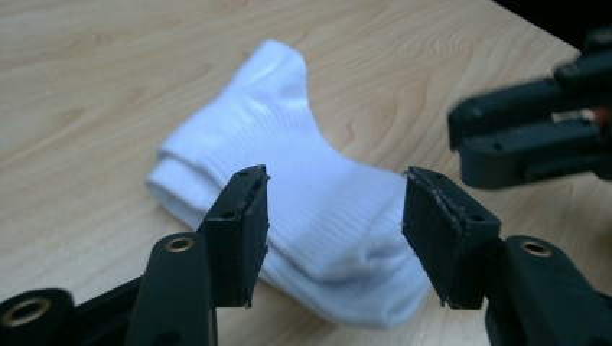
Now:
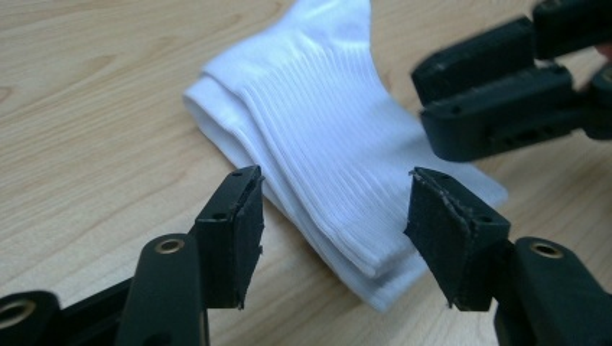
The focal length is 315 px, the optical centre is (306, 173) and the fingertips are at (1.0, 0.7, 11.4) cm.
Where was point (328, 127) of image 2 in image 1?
[289, 185]
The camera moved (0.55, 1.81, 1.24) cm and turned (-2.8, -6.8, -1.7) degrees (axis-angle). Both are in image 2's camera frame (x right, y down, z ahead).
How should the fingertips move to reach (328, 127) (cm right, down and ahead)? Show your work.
Match in image 1: (289, 185)
Lens distortion: small
With the camera's turn undone = (289, 185) rotated by (2.8, 6.8, 1.7) degrees = (326, 170)
Parallax in y = 170 - 127 = 43 px
Pixels from centre = 170 - 173 = -3 px
Depth = (focal length * move down - pixels from centre * move ahead) / parallax = (315 * 1.81 - (-3) * 1.24) / 43 = (570.15 - (-3.72)) / 43 = 573.87 / 43 = 13.3 cm
Right of the camera = (x - centre x) * depth / focal length = (328 - 306) * 13.3 / 315 = 0.9 cm
Down from the camera = (y - centre y) * depth / focal length = (127 - 173) * 13.3 / 315 = -1.9 cm
From the fingertips = (right, down, depth) - fingertips = (0.9, -1.9, 13.3) - (1.0, 0.7, 11.4) = (-0.1, -2.6, 1.9) cm
If I closed now, would that point be between the fingertips? no
